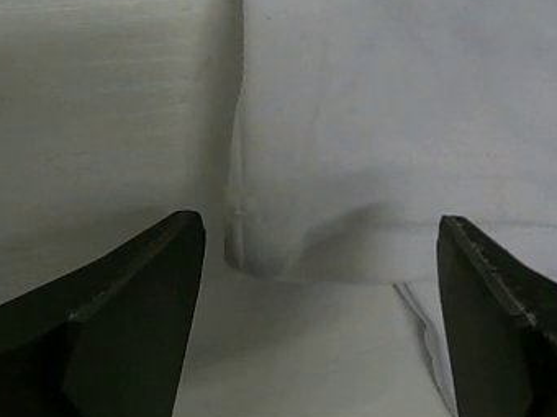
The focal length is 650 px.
depth of the spot at column 41, row 15
about 5.1in
depth of the spot at column 190, row 76
about 5.8in
depth of the spot at column 61, row 216
about 5.9in
